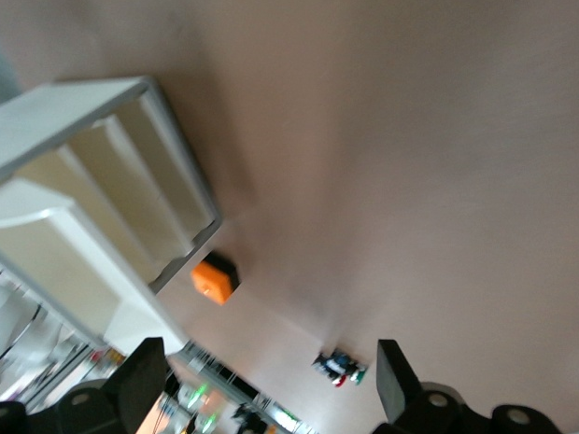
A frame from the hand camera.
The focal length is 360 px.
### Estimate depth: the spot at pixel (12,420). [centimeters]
I'd say 9 cm.

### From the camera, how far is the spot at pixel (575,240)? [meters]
0.32 m.

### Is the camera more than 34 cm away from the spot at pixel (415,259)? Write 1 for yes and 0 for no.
1

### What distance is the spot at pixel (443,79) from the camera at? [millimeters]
I'd say 299 mm.

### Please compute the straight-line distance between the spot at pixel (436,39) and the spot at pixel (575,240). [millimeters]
I'd say 219 mm.

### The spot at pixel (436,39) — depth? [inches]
It's about 11 in away.

